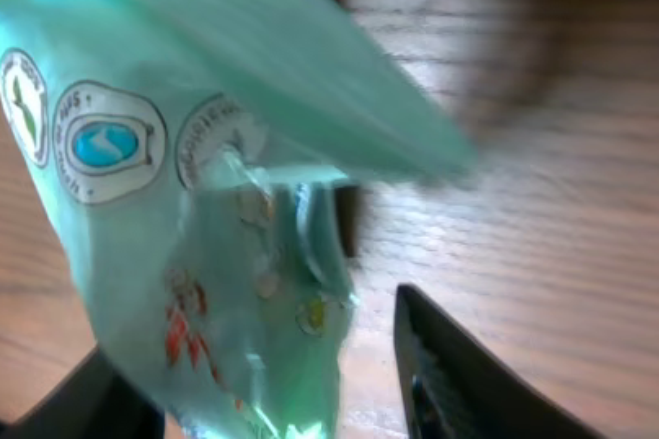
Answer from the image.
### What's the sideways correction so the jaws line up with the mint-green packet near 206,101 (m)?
0.005 meters to the left

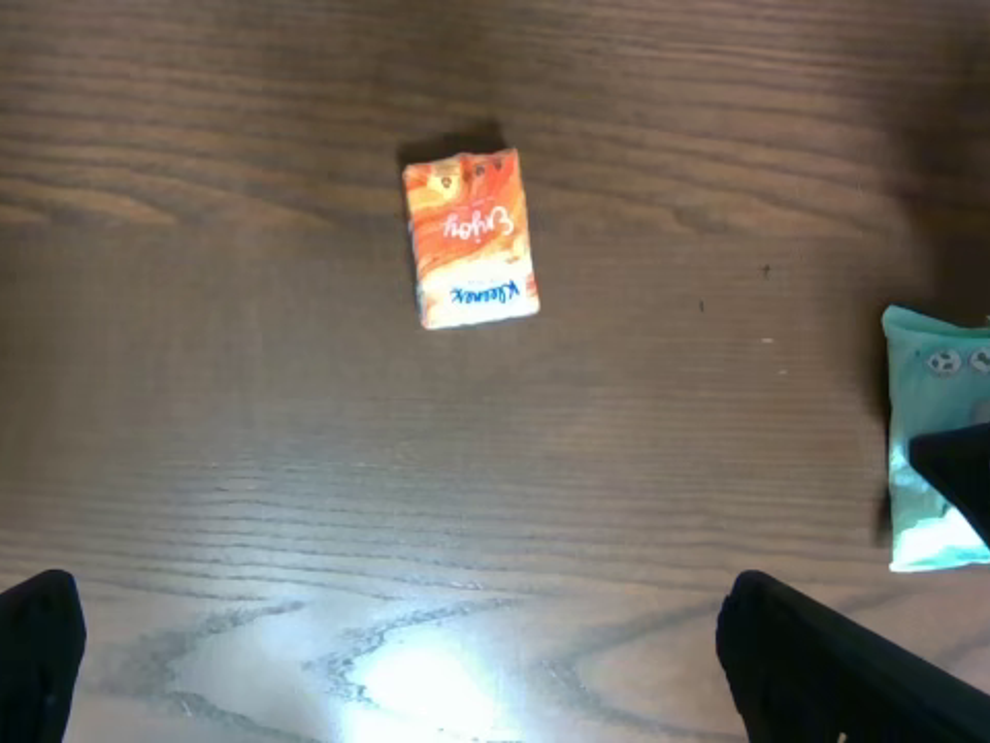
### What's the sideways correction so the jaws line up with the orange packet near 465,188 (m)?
0.029 meters to the right

